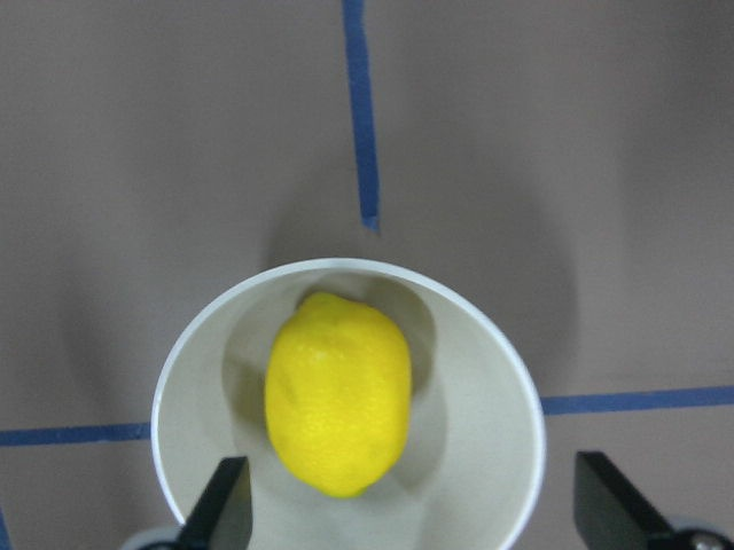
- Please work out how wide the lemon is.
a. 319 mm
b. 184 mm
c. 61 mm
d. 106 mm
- c.
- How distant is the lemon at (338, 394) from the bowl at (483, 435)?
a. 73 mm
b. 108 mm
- a.
